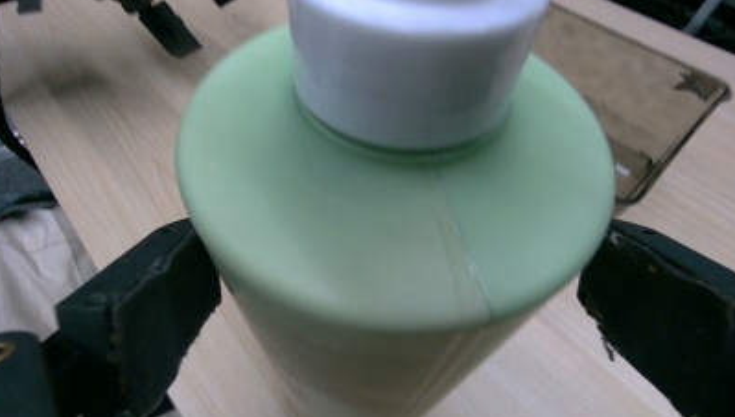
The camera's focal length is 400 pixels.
Prompt: Please tell me the depth of the surface at (144, 39) as seen from the camera.
Response: about 15.3 in

Prompt: In this picture, how far from the camera is the surface at (104, 257)?
Response: about 9.9 in

Prompt: How far apart are the surface at (155, 104) and the surface at (721, 275) in real space, point to point?
Response: about 14.7 in

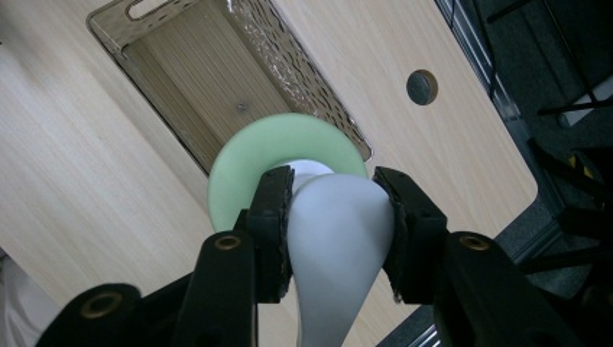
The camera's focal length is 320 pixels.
Prompt: Please tell me the depth of the basket @ (179, 71) as seen from the camera.
Response: about 14.3 in

Prompt: In this picture, how far from the camera is the surface at (571, 67)?
Response: about 51.5 in

Prompt: How far apart are the surface at (78, 133) and the basket @ (179, 71) in real space, point to point?
Response: about 5.1 in

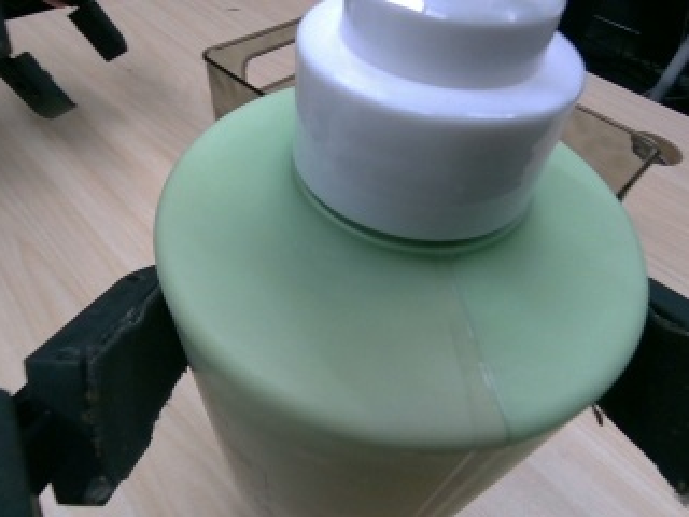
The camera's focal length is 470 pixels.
Prompt: Please tell me the depth of the bottle @ (390, 324) as seen from the camera.
Response: about 2.3 in

Prompt: In this picture, how far from the camera is the surface at (192, 31)?
Response: about 19.3 in

Prompt: How far apart are the surface at (115, 233) and the bottle @ (390, 324) in real space, point to point?
Response: about 11.5 in

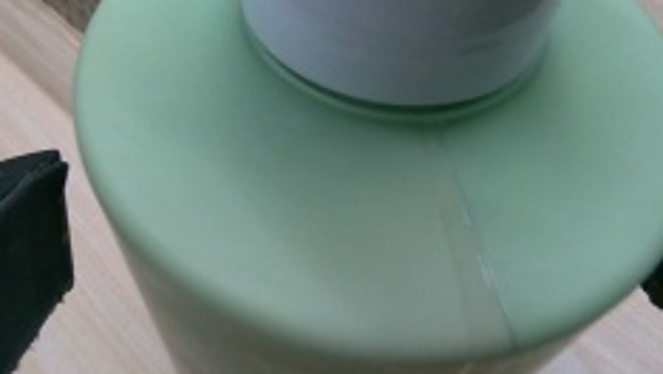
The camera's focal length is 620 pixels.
Prompt: Please tell me the depth of the bottle @ (381, 191) as seen from the camera.
Response: about 2.4 in

Prompt: In this picture, how far from the camera is the surface at (145, 49)?
Response: about 2.7 in

Prompt: How far apart are the surface at (565, 103) and the bottle @ (381, 191) in real space, point to point?
Response: about 1.0 in

